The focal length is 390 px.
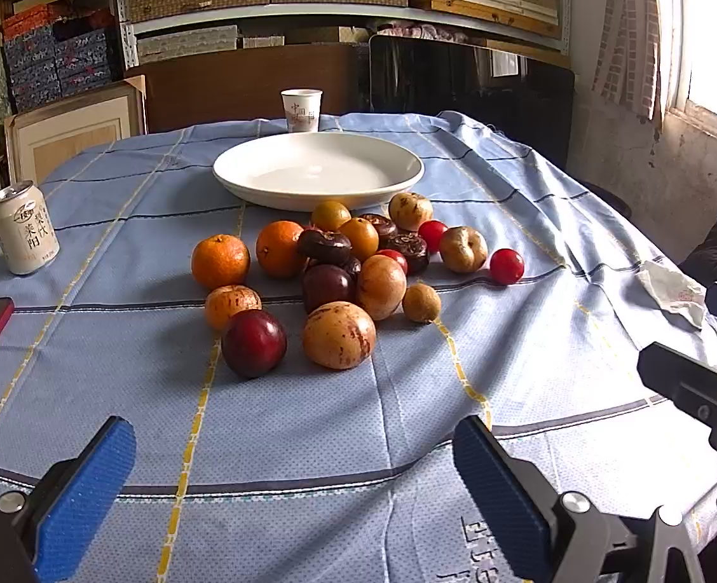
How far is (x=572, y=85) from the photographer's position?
1416 millimetres

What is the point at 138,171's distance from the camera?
20.78 inches

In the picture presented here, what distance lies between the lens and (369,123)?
75.9cm

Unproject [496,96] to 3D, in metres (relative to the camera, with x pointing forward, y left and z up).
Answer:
(1.426, -0.605, 0.806)

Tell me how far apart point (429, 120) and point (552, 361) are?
0.706m

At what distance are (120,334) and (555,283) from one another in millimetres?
369

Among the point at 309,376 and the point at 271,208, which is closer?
the point at 309,376

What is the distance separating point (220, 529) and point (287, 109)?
26.15 inches

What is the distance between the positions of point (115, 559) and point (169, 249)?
293 millimetres

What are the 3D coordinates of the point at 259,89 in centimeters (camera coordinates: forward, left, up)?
(132.1, 35.0, 77.7)

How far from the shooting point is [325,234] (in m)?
0.280

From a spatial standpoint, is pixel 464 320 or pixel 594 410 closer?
pixel 594 410

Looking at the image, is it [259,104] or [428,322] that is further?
[259,104]

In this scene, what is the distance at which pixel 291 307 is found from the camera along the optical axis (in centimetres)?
29.2

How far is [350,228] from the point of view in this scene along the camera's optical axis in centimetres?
32.5

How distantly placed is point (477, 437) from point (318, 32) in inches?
64.89

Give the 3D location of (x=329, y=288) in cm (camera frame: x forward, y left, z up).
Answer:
(26.5, 2.0, 0.2)

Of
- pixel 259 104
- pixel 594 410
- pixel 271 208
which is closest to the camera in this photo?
pixel 594 410

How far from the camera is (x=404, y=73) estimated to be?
1319 mm

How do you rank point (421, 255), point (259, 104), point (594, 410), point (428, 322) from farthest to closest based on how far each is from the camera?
point (259, 104)
point (421, 255)
point (428, 322)
point (594, 410)

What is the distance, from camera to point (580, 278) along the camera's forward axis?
356mm

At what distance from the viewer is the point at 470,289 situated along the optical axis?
1.053 ft

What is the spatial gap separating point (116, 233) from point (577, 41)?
2.013 m
